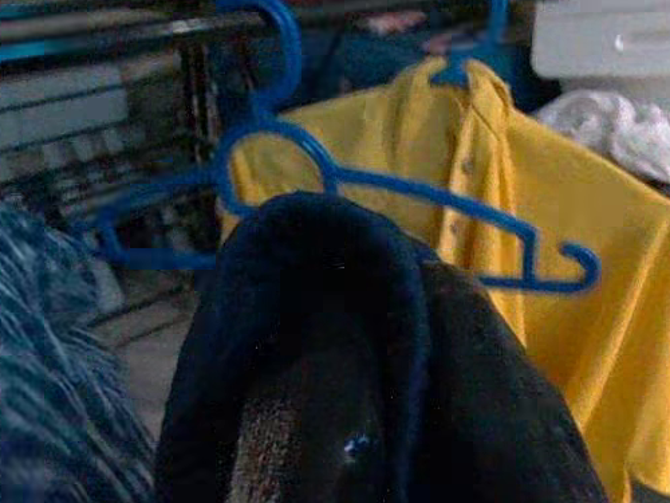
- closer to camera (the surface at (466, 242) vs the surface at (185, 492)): The surface at (185, 492).
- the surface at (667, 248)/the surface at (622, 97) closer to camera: The surface at (667, 248).
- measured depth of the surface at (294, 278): 8 cm.
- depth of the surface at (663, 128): 57 cm.
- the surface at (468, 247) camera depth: 39 cm.
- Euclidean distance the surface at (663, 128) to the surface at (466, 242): 34 cm.
